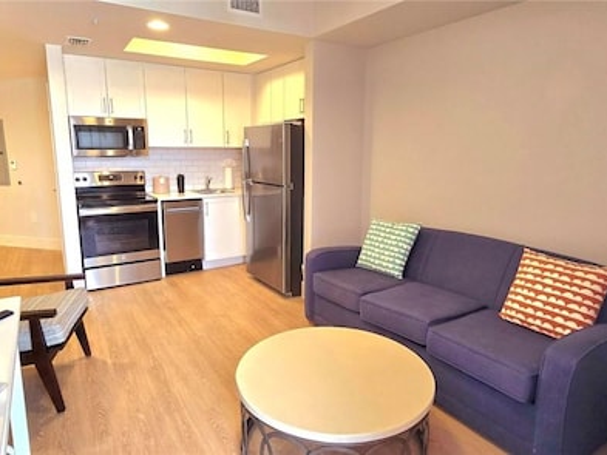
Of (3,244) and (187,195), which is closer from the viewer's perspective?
(187,195)

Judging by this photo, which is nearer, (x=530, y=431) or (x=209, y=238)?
(x=530, y=431)

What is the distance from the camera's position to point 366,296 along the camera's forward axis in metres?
2.68

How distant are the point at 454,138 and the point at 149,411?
2.66 m

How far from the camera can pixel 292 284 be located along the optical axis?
4.05m

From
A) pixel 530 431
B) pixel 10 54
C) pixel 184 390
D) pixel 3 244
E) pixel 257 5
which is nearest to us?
pixel 530 431

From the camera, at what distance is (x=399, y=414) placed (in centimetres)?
159

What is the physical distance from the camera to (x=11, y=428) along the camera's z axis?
4.71 ft

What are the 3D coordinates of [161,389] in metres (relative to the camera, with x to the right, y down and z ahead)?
(-0.83, 0.94, 2.46)

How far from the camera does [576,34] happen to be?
94.7 inches

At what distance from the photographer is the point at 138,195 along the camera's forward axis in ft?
15.0

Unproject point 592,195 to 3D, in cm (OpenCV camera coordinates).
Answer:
(157, -18, 242)

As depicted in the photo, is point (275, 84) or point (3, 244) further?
point (3, 244)

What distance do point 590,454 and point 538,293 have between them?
734 mm

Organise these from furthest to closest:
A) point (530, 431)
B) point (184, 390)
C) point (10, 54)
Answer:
point (10, 54) > point (184, 390) > point (530, 431)

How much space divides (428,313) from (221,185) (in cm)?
355

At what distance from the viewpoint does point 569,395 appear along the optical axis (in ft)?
5.70

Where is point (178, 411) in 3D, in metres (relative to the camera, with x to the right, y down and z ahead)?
(-0.67, 0.98, 2.26)

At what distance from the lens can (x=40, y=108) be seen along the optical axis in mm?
5359

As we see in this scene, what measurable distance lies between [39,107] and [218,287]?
3.51 meters

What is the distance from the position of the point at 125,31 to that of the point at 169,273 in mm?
2437

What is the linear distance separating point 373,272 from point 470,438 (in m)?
1.29

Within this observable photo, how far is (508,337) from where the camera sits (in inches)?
83.9
